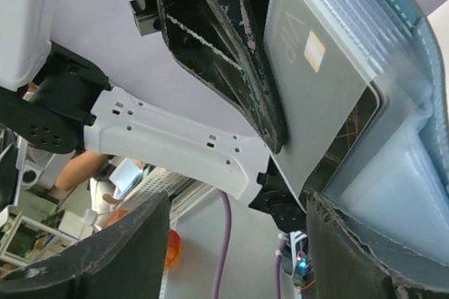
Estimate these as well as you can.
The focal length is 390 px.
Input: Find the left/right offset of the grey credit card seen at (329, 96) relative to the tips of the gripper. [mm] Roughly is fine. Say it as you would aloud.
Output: twenty-nine millimetres right
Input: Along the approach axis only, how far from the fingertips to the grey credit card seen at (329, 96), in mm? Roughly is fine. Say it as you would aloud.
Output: nine millimetres
